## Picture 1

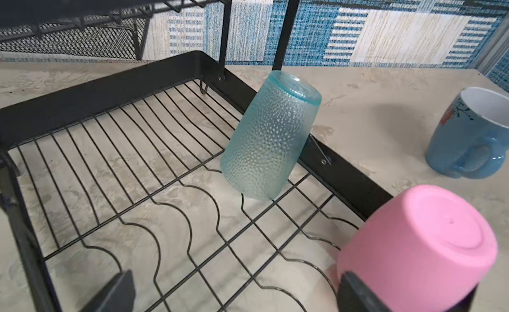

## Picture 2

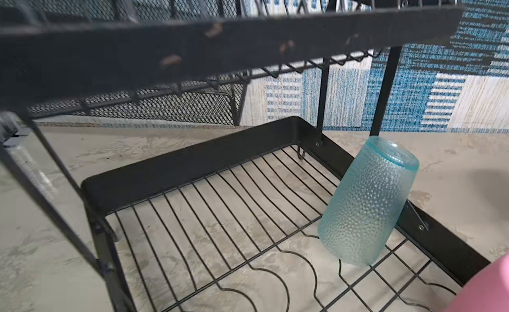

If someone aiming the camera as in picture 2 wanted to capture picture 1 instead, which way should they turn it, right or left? Right
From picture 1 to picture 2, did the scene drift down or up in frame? Down
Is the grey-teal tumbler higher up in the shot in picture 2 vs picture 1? No
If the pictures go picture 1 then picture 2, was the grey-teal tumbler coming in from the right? No
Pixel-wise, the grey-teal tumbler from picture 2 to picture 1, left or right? Left
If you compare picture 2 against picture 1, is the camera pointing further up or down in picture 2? Up
